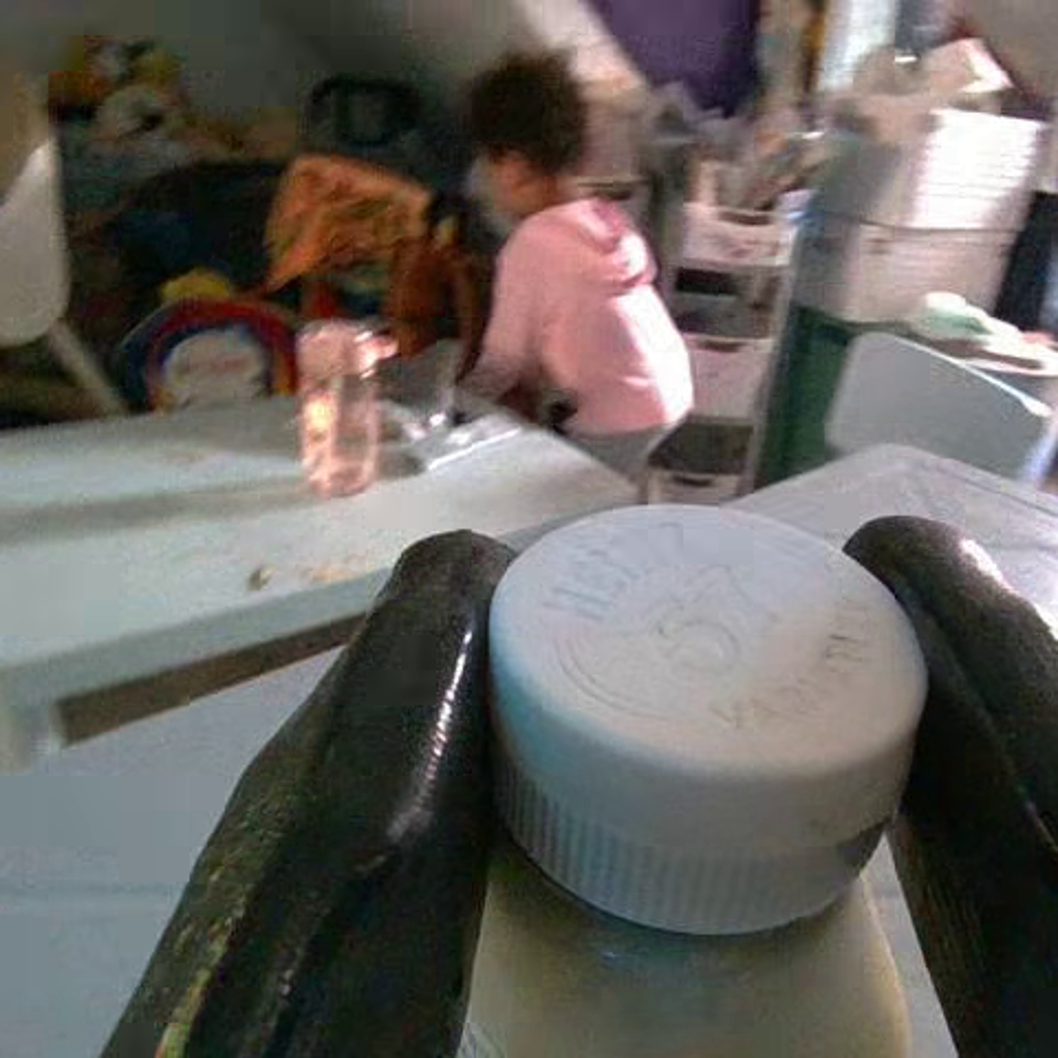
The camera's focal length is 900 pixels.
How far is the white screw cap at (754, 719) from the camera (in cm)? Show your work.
Real size: about 3.3 cm
Endpoints: (497, 719), (918, 719)
Apparent size = 918 - 497 = 421 px
Distance from the camera = focal length * real size / apparent size = 900 * 3.3 / 421 = 7.1 cm
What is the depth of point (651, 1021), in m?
0.075
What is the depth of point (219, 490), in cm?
94.4
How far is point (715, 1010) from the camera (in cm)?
7.4
